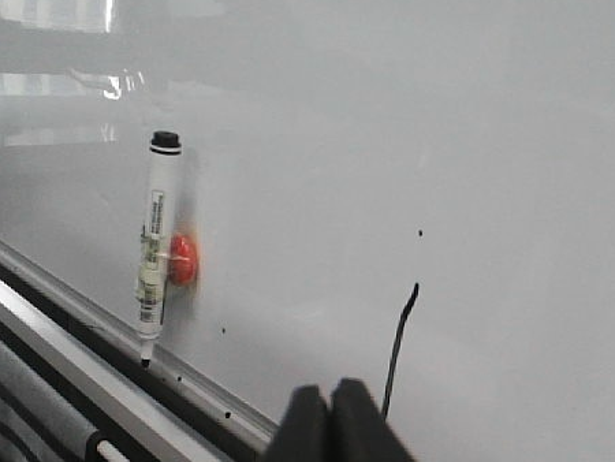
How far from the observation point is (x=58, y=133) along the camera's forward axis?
1.610ft

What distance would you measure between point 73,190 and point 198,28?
189 millimetres

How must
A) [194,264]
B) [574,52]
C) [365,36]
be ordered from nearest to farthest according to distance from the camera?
[574,52], [365,36], [194,264]

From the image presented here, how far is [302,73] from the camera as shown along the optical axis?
0.987 feet

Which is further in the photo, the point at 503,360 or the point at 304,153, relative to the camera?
the point at 304,153

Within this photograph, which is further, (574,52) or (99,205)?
(99,205)

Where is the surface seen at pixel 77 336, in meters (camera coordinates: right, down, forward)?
(-0.178, 0.082, 0.526)

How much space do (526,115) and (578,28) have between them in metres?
0.03

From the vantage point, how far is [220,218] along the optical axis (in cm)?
36.0

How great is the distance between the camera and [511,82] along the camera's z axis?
228 millimetres

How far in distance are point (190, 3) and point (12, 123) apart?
0.27m

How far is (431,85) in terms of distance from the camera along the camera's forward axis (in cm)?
25.2

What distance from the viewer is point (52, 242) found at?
1.722 ft

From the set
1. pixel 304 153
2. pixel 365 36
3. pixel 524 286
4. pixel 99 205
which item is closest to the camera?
pixel 524 286

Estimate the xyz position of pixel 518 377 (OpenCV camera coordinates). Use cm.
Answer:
(7.7, 5.3, 24.0)

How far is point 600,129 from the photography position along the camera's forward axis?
20.8cm

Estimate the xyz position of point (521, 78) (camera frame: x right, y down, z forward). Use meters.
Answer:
(0.072, -0.051, 0.225)

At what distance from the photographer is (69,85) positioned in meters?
0.47

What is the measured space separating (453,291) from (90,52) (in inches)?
11.90

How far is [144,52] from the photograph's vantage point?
1.294 feet

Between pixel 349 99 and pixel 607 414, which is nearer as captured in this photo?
pixel 607 414

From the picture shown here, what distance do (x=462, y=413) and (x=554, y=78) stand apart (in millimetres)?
130
